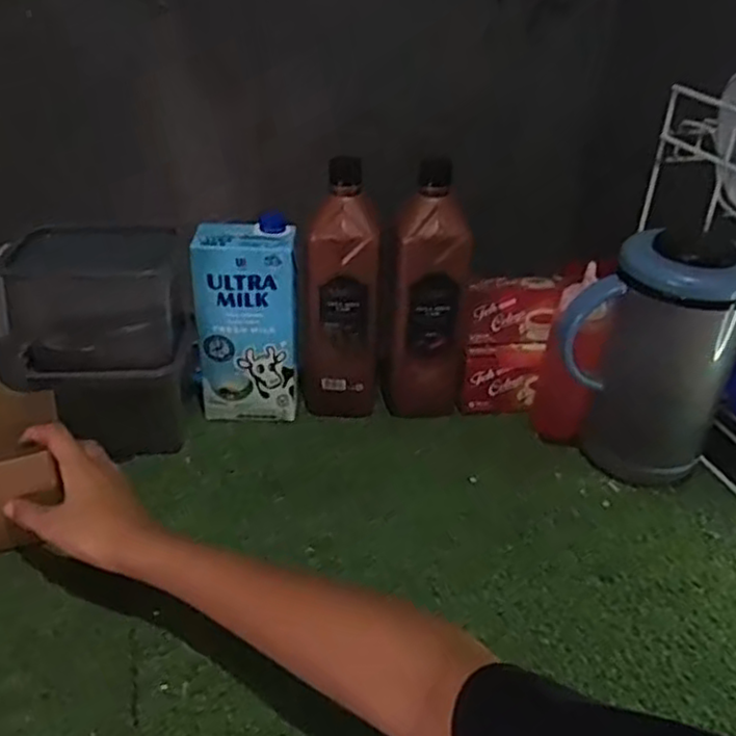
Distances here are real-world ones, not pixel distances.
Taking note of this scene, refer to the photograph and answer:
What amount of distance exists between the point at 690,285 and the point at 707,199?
166mm

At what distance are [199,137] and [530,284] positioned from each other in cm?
113.5

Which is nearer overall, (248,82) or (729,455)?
(729,455)

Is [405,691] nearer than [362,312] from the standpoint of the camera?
Yes

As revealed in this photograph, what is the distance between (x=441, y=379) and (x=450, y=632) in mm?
398

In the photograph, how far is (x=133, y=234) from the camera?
2.246ft

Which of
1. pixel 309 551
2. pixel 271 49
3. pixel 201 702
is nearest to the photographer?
pixel 201 702

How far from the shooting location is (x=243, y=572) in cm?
46.6

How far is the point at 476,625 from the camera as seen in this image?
0.559 meters

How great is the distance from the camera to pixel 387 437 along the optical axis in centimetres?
77.9

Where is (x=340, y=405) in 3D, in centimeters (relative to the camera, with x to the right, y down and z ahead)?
(-2.9, 3.9, 76.8)

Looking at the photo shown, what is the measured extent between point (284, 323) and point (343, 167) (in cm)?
15.9

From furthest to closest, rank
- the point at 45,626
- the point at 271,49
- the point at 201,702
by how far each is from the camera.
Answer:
the point at 271,49 > the point at 45,626 > the point at 201,702

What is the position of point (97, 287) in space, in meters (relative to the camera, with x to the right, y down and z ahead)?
(-0.252, -0.075, 0.690)

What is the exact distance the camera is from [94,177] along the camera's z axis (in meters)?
1.718

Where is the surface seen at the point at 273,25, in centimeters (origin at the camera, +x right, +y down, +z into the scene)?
(-20.1, -73.2, 158.7)

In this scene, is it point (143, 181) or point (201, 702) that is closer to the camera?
point (201, 702)

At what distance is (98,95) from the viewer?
1.634 metres

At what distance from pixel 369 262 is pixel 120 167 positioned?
3.956 ft

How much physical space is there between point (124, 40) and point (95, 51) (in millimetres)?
70

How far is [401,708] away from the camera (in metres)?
0.388

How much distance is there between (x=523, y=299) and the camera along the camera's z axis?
789mm

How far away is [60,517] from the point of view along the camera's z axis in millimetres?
549
